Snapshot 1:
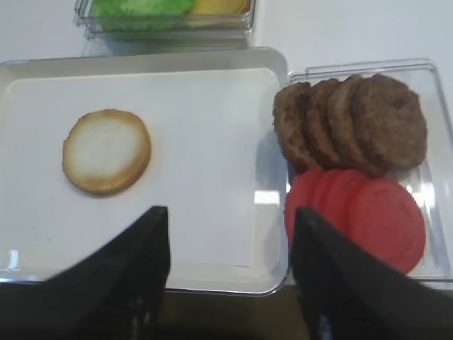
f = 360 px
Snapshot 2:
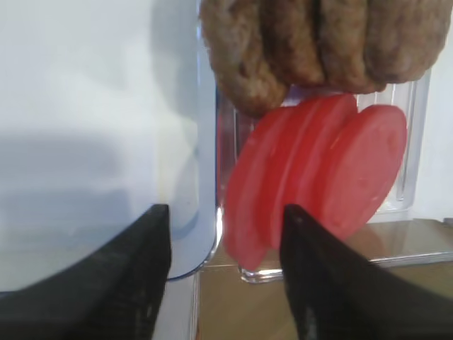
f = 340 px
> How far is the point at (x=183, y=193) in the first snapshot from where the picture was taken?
~0.370 meters
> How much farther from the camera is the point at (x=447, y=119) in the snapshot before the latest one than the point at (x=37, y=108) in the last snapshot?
0.160 meters
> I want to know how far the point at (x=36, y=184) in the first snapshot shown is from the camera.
~0.401 meters
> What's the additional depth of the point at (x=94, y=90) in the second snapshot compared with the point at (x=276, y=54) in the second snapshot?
~0.048 meters
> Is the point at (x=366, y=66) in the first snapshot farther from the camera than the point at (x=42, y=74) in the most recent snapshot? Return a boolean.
true
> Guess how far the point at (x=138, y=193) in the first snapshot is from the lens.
~0.378 meters
